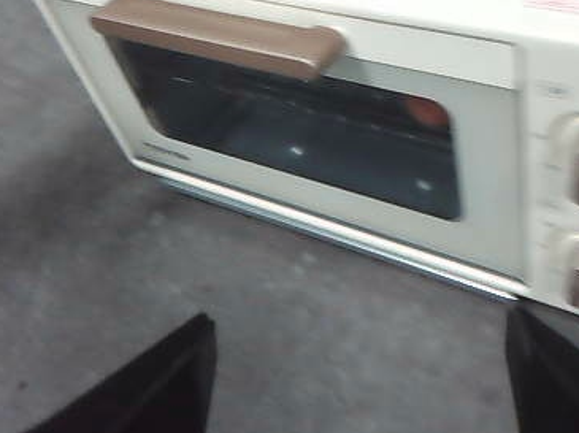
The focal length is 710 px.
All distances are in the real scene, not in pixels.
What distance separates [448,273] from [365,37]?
0.552ft

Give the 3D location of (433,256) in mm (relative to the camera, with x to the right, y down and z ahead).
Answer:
(84, 23, 414)

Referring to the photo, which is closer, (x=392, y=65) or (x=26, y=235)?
(x=392, y=65)

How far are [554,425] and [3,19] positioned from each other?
0.79m

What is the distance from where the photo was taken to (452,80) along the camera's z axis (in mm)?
297

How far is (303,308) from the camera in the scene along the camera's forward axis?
0.45 metres

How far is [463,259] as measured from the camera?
1.309ft

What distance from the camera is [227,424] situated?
0.41 meters

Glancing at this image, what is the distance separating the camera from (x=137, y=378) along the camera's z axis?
100 mm

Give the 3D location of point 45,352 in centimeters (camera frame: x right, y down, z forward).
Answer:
(-15.2, 8.5, 47.6)

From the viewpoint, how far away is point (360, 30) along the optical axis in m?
0.30

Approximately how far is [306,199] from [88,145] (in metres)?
0.24

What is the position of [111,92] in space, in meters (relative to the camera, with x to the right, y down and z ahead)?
(-0.114, -0.080, 0.470)

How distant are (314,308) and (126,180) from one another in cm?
20.2

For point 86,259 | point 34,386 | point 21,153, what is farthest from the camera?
point 21,153

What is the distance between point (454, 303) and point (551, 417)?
33.7cm

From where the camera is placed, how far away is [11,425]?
1.468 feet

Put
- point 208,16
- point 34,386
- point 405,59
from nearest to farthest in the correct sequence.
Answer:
point 405,59, point 208,16, point 34,386

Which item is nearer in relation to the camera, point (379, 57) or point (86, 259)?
point (379, 57)

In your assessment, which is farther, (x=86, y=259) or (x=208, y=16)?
(x=86, y=259)

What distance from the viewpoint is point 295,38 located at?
0.31 metres

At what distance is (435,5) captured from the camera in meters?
0.28

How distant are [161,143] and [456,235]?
215mm
